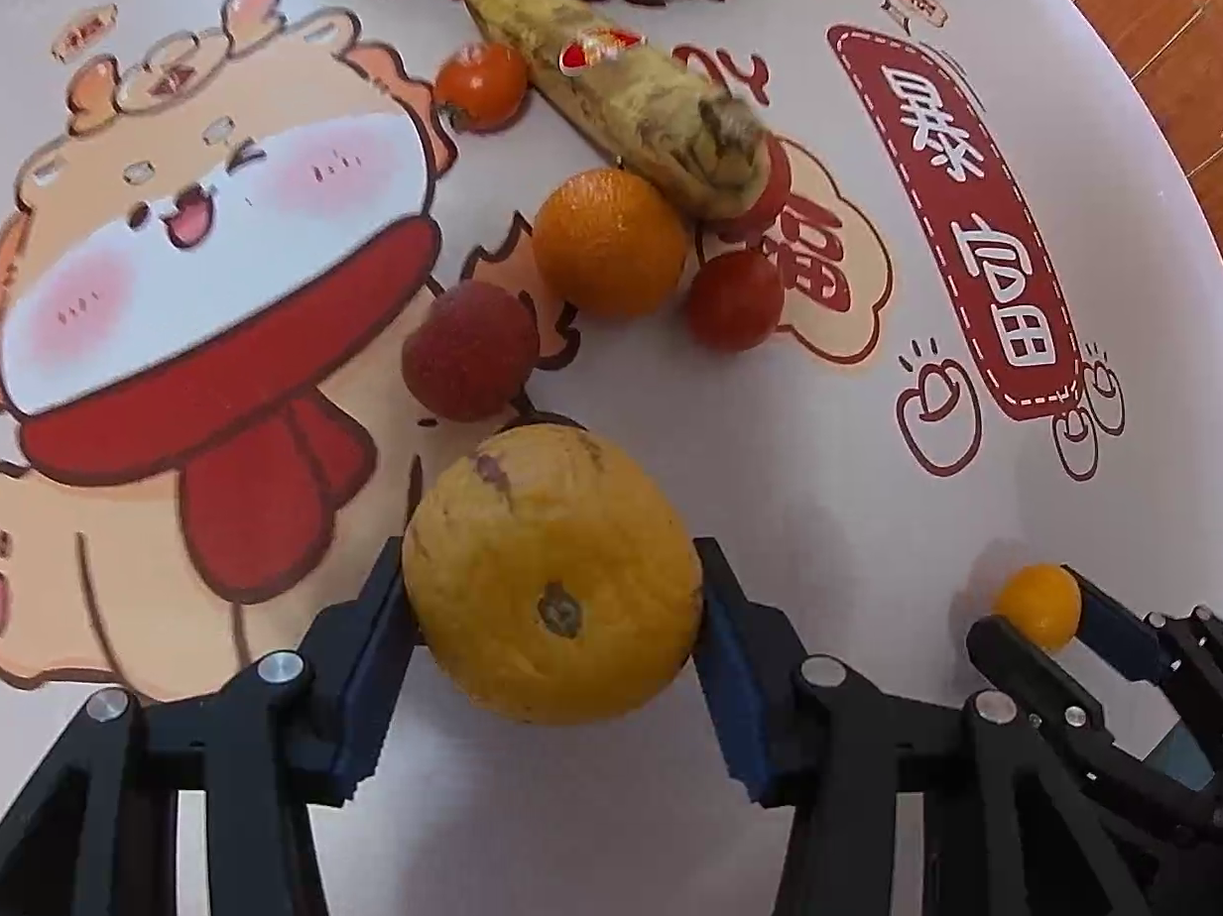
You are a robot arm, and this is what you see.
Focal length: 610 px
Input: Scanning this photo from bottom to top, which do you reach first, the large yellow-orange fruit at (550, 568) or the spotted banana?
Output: the large yellow-orange fruit
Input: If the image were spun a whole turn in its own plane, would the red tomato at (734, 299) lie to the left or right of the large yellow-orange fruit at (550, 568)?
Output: right
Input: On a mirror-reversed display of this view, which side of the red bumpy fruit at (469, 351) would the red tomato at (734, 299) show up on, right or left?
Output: left
